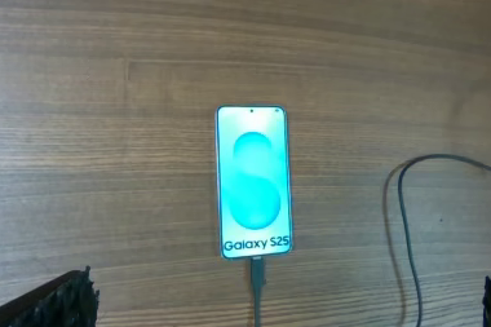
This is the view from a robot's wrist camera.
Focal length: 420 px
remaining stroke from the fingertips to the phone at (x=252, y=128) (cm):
30.8
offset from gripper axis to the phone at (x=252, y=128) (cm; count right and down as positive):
[-4.5, 9.2]
